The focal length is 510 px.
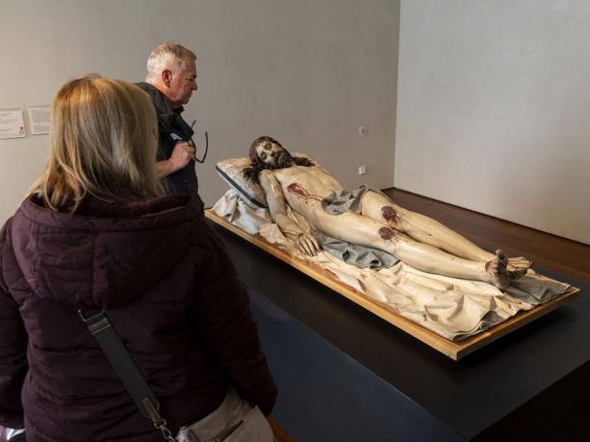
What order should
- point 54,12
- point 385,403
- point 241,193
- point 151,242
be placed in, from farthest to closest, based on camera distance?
point 54,12 → point 241,193 → point 385,403 → point 151,242

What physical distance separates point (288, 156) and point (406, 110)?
9.49ft

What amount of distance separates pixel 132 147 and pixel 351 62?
4.57m

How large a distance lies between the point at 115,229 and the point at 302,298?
142 centimetres

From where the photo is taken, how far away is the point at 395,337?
1.92m

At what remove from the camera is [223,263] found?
102 centimetres

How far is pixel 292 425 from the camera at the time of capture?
229 cm

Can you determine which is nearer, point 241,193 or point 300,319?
point 300,319

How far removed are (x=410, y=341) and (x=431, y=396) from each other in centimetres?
31

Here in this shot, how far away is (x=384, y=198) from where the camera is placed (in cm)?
265

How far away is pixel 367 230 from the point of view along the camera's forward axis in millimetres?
2459

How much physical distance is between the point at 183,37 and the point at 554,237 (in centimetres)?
354

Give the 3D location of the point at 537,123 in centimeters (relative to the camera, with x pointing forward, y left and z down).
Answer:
(432, -205, -82)

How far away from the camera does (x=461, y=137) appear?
16.5 feet

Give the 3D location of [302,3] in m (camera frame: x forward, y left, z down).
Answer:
(4.72, -0.07, -2.01)

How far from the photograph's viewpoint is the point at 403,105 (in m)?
5.63

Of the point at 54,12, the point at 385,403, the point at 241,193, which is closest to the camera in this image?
the point at 385,403

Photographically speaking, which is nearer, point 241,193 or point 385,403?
point 385,403

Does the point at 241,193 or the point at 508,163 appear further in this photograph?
the point at 508,163

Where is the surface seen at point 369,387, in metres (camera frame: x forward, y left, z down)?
(1.76, -0.26, 0.57)

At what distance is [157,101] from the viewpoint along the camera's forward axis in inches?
90.0

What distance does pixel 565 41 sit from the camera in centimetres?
398

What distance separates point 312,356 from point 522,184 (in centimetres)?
333
